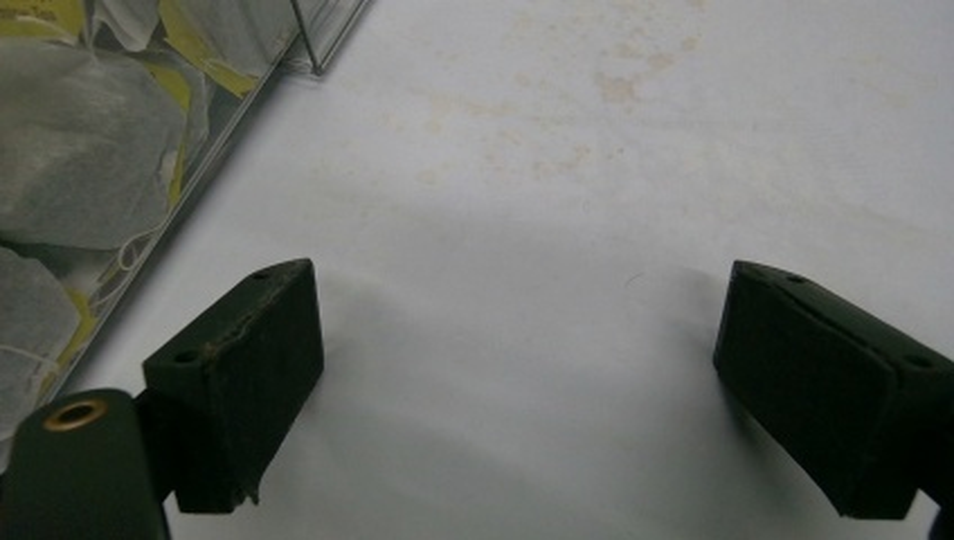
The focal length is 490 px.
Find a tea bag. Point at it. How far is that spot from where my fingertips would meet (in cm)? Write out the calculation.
Where the fingertips would meet: pixel (514, 298), depth: about 11.2 cm
Tea bag: pixel (91, 118), depth: about 8.8 cm
Forward = object depth - fingertip depth = 8.8 - 11.2 = -2.4 cm
Right of the fingertips: about -7.9 cm
Down from the fingertips: about -3.4 cm
Distance = sqrt(forward^2 + right^2 + down^2) = sqrt((-2.4)^2 + (-7.9)^2 + (-3.4)^2) = 8.9 cm
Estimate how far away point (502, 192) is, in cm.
12.2
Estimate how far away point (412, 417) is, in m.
0.10
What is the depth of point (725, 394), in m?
0.10
